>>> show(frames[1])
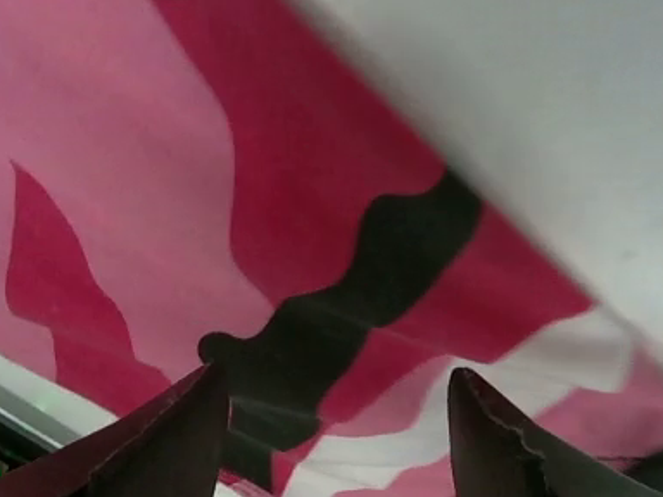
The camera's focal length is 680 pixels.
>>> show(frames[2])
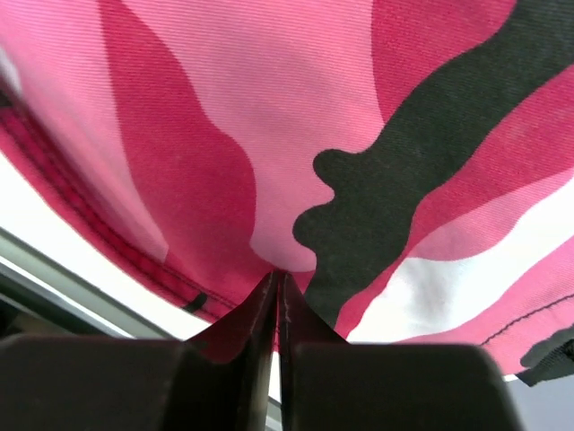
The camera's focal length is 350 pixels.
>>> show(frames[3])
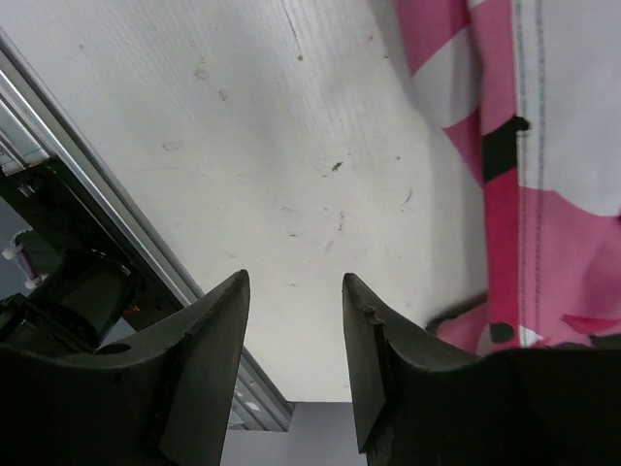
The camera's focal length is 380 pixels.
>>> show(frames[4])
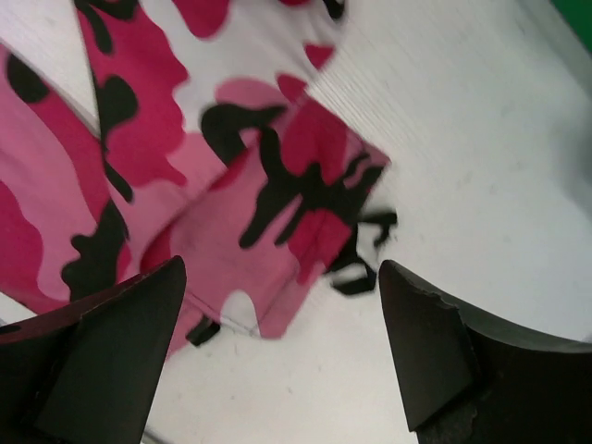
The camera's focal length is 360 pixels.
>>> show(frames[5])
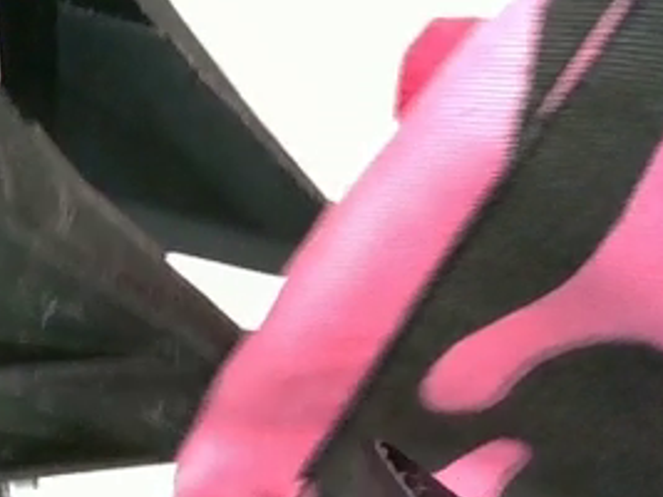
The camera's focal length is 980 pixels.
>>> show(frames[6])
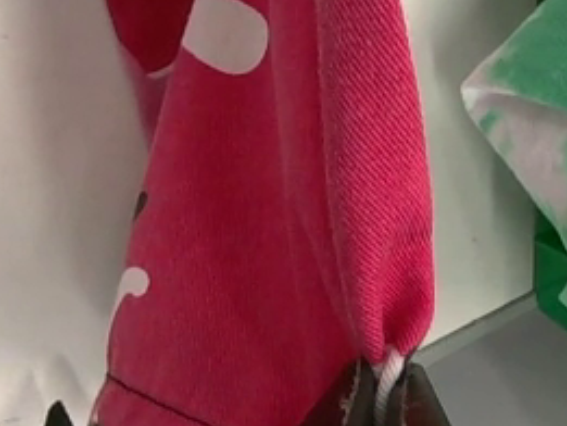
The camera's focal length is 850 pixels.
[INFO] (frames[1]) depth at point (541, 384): 193 mm.
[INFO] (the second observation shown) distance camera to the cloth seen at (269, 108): 102 mm.
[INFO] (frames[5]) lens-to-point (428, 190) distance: 140 mm.
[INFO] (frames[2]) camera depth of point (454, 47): 89 mm.
